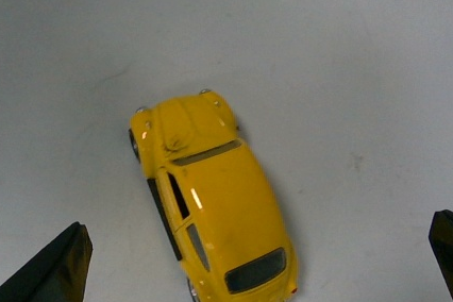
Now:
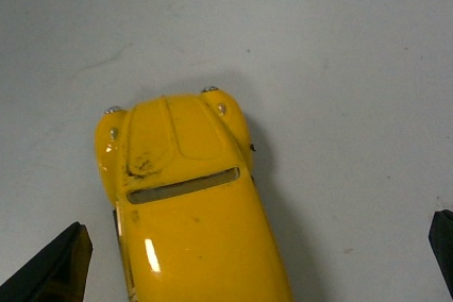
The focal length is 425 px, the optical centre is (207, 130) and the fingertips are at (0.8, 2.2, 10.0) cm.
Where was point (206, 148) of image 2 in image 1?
[214, 129]
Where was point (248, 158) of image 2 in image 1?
[237, 135]
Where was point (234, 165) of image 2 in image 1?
[233, 139]
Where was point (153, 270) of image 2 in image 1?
[202, 206]
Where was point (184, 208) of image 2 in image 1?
[214, 164]
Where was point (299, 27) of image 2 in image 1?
[251, 43]
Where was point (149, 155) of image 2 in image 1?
[178, 137]
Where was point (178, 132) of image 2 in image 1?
[193, 120]
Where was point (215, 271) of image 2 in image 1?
[238, 202]
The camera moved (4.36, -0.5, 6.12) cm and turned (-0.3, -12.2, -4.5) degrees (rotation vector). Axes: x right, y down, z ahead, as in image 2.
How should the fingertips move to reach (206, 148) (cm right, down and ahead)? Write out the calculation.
Match in image 1: (214, 129)
Lens distortion: small
Corrected for the turn = (214, 129) rotated by (0.3, 12.2, 4.5) degrees = (306, 131)
Disparity in x = 306 − 206 = 100 px
Pixels from centre = 306 − 207 = 99 px
Depth = (focal length × move right − pixels from centre × move ahead) ÷ disparity = (425 × 4.36 − 99 × 6.12) ÷ 100 = (1853 − 605.88) ÷ 100 = 1247.12 ÷ 100 = 12.5 cm
Right of the camera = (x − centre x) × depth ÷ focal length = (206 − 207) × 12.5 ÷ 425 = 0.0 cm
Down from the camera = (y − centre y) × depth ÷ focal length = (148 − 130) × 12.5 ÷ 425 = 0.5 cm
From the fingertips = (right, down, depth) − fingertips = (0.0, 0.5, 12.5) − (0.8, 2.2, 10.0) = (-0.8, -1.7, 2.5) cm
Between the fingers? no
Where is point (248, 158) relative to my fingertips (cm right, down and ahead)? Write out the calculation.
Match in image 1: (237, 135)
Lens distortion: small
Corrected for the turn = (237, 135) rotated by (0.3, 12.2, 4.5) degrees = (330, 139)
Disparity in x = 330 − 248 = 82 px
Pixels from centre = 330 − 207 = 123 px
Depth = (focal length × move right − pixels from centre × move ahead) ÷ disparity = (425 × 4.36 − 123 × 6.12) ÷ 82 = (1853 − 752.76) ÷ 82 = 1100.24 ÷ 82 = 13.4 cm
Right of the camera = (x − centre x) × depth ÷ focal length = (248 − 207) × 13.4 ÷ 425 = 1.3 cm
Down from the camera = (y − centre y) × depth ÷ focal length = (158 − 130) × 13.4 ÷ 425 = 0.9 cm
From the fingertips = (right, down, depth) − fingertips = (1.3, 0.9, 13.4) − (0.8, 2.2, 10.0) = (0.5, -1.3, 3.4) cm
Between the fingers? no
